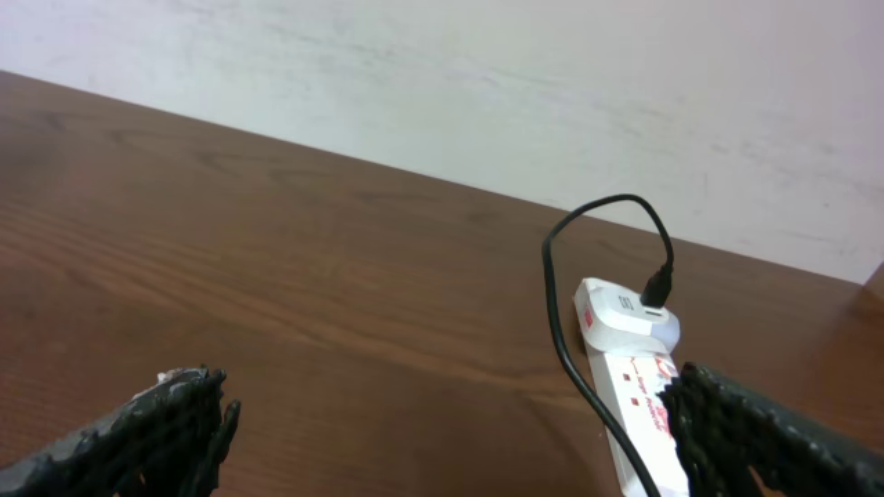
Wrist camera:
**Question:** After mirroring the image top-to-bottom, on which side of the gripper, left or right, would the black plug sit?
A. right B. left
**Answer:** A

**Question:** A person stands in front of the camera, facing it. Which of their hands, left or right, is nearer to the white adapter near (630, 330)?
A. right B. left
**Answer:** B

